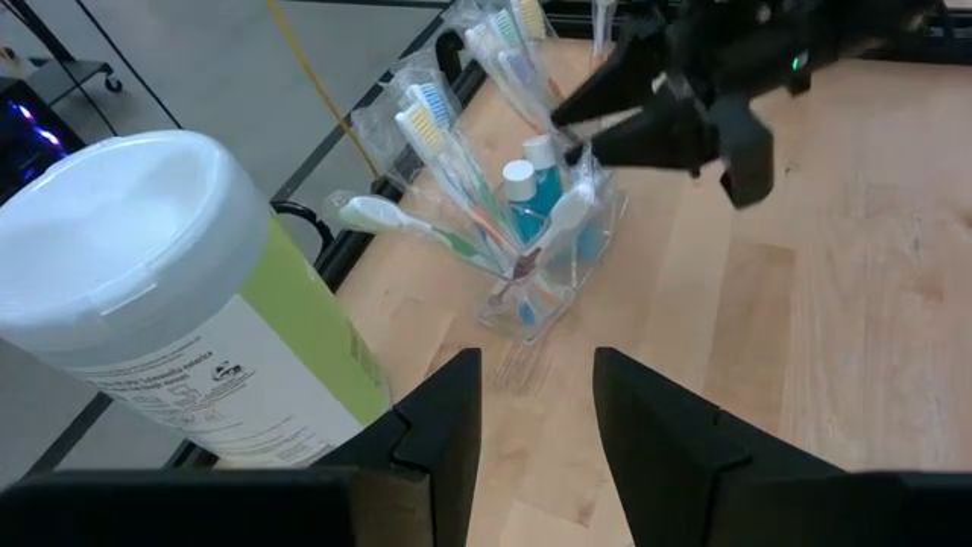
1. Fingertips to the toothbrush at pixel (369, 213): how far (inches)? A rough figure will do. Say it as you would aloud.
seven inches
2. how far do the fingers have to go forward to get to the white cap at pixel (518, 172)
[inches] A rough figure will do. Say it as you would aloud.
ten inches
